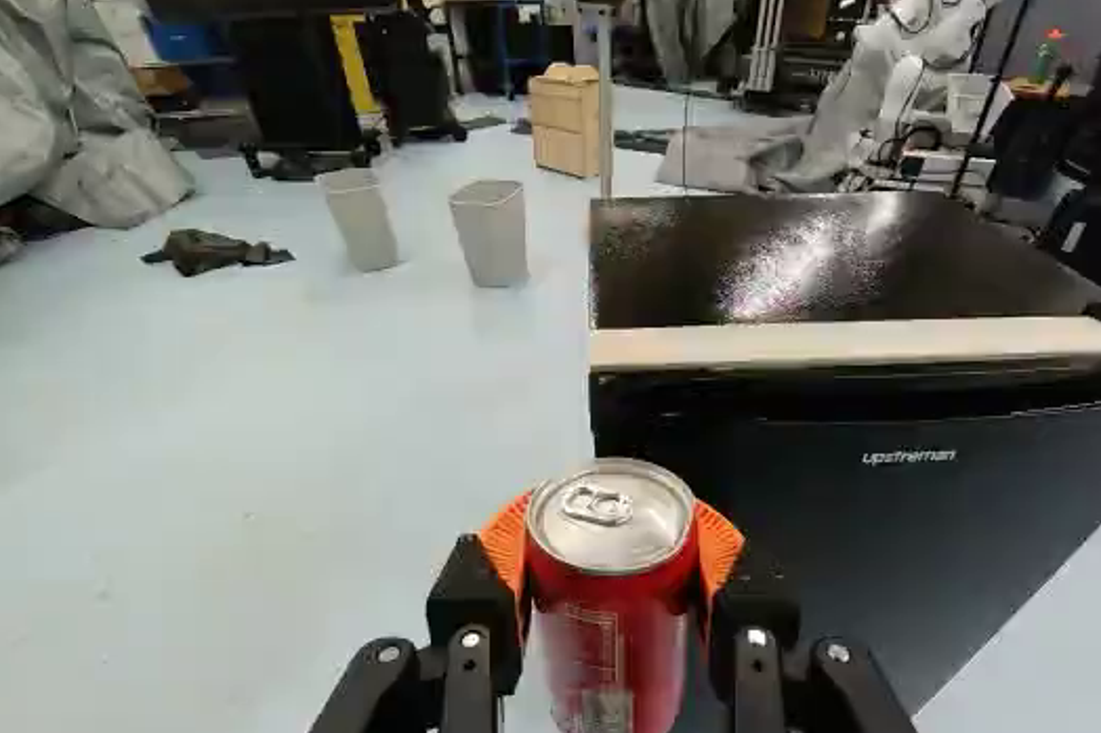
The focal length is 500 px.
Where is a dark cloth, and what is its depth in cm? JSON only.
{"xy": [217, 250], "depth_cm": 240.8}
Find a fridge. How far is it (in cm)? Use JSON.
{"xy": [938, 515], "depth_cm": 43.2}
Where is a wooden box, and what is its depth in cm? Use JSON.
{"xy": [566, 122], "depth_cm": 332.6}
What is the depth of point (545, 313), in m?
2.09
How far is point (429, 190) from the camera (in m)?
3.38
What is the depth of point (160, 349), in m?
1.88
